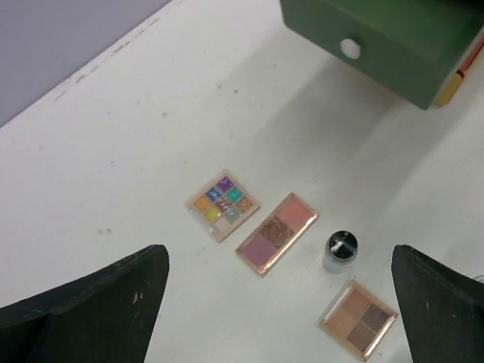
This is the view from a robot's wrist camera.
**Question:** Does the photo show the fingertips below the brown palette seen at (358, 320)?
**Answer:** No

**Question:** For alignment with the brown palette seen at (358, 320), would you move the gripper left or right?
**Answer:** Right

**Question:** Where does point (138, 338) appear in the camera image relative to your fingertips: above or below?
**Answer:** Below

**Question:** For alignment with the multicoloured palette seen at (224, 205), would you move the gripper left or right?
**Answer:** Left

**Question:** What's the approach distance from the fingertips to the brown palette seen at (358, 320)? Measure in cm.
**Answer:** About 9.4 centimetres

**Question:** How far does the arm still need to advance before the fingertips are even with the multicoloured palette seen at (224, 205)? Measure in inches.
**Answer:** About 9.0 inches

